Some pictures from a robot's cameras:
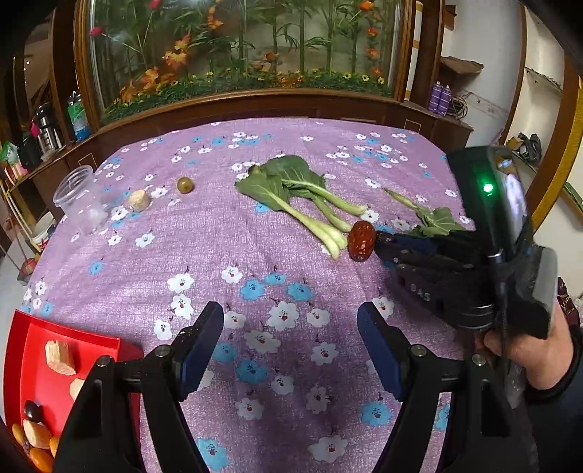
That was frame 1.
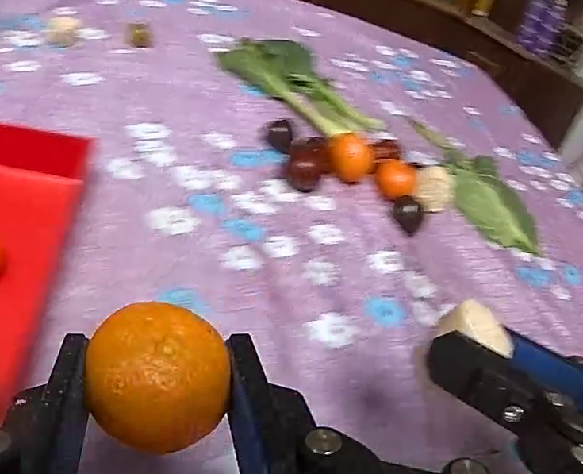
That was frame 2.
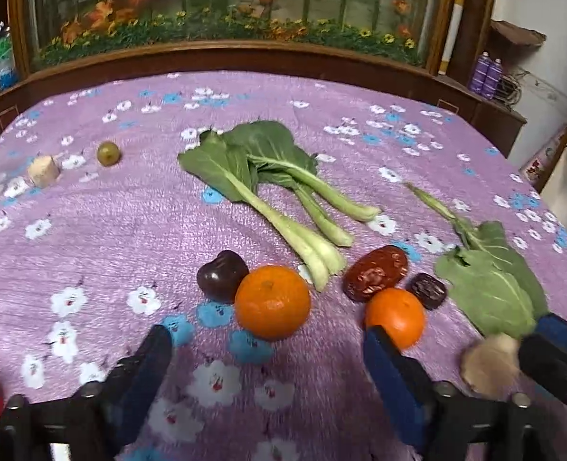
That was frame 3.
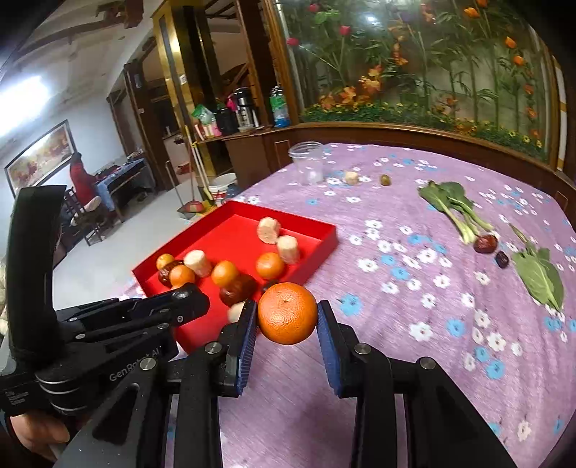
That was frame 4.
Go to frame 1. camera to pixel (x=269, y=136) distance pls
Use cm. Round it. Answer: Roughly 43 centimetres.
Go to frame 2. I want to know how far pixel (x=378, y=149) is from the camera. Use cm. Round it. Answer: 39 centimetres or so.
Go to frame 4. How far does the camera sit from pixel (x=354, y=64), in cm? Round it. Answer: Approximately 94 centimetres.
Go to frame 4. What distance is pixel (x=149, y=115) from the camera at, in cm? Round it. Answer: Pixel (x=149, y=115) sits about 266 centimetres away.
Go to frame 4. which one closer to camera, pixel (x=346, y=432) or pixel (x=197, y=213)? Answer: Pixel (x=346, y=432) sits closer.
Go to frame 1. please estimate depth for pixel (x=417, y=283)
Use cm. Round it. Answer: Depth: 13 centimetres.
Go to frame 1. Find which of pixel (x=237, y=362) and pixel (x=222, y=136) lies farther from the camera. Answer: Pixel (x=222, y=136) is further away.
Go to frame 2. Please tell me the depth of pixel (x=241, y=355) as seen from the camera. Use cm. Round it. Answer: Pixel (x=241, y=355) sits about 11 centimetres away.
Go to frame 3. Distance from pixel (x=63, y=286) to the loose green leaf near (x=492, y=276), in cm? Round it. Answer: Straight line: 29 centimetres.
